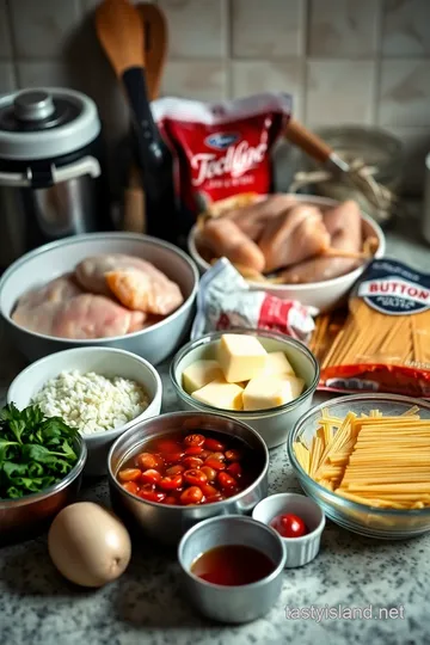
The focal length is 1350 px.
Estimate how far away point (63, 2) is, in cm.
143.2
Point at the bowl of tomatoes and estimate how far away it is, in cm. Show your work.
Location: (185, 472)
Endpoints: (109, 489), (268, 455)
Apparent span = sqrt((268 - 109)**2 + (489 - 455)**2) = 163 px
Actual span ~ 13.5 cm
Distance = focal length * actual span / apparent span = 1350 * 13.5 / 163 = 111.8 cm
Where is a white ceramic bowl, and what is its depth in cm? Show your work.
Location: (309, 290)
Endpoints: (200, 269), (384, 252)
Apparent span = sqrt((384 - 200)**2 + (269 - 252)**2) = 185 px
Actual span ~ 18.2 cm
Distance = focal length * actual span / apparent span = 1350 * 18.2 / 185 = 132.8 cm
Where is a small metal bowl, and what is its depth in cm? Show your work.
Location: (172, 515)
Endpoints: (111, 497), (266, 450)
Apparent span = sqrt((266 - 111)**2 + (497 - 450)**2) = 162 px
Actual span ~ 13.2 cm
Distance = focal length * actual span / apparent span = 1350 * 13.2 / 162 = 110.0 cm
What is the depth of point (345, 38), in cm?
144.5
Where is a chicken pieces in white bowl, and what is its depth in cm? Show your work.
Location: (292, 245)
Endpoints: (189, 235), (382, 255)
Apparent span = sqrt((382 - 189)**2 + (255 - 235)**2) = 194 px
Actual span ~ 19.6 cm
Distance = focal length * actual span / apparent span = 1350 * 19.6 / 194 = 136.4 cm
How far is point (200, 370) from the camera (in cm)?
124.4
